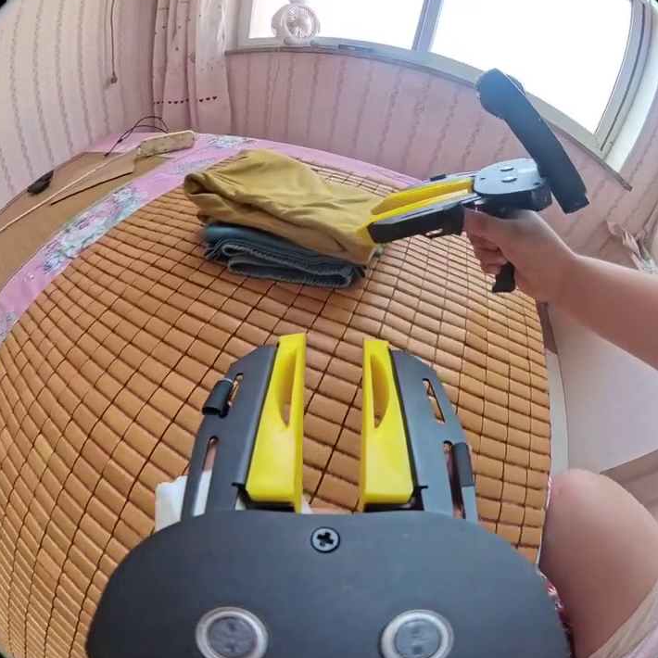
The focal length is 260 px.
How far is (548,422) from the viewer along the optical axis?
0.807 ft

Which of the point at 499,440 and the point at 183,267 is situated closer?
the point at 499,440

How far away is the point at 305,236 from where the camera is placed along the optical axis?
293 mm

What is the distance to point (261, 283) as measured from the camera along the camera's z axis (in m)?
0.324

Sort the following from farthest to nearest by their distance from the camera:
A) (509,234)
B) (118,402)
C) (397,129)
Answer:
(397,129)
(118,402)
(509,234)

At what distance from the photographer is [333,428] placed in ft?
0.743

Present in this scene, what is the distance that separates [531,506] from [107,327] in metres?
0.535

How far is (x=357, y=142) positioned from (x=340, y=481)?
130.3 cm

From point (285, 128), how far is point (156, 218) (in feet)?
3.454

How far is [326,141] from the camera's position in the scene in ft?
3.521

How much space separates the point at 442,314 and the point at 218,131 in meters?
1.526

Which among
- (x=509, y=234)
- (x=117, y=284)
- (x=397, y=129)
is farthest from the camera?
(x=397, y=129)

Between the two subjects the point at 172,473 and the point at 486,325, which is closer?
the point at 172,473

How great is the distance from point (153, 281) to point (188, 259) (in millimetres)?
59

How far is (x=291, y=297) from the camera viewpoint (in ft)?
1.038

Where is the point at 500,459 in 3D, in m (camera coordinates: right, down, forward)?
(0.180, 0.136, 0.217)

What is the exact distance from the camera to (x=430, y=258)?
1.319 ft

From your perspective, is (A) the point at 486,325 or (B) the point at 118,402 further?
(A) the point at 486,325

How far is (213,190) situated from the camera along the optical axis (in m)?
0.296

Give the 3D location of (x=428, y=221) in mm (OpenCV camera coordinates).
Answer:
(78, -85, 187)

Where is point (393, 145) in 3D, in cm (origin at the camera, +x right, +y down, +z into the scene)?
(28.2, -82.7, 98.3)

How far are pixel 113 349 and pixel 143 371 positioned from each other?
58mm

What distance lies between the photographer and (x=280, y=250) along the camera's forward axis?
0.315m
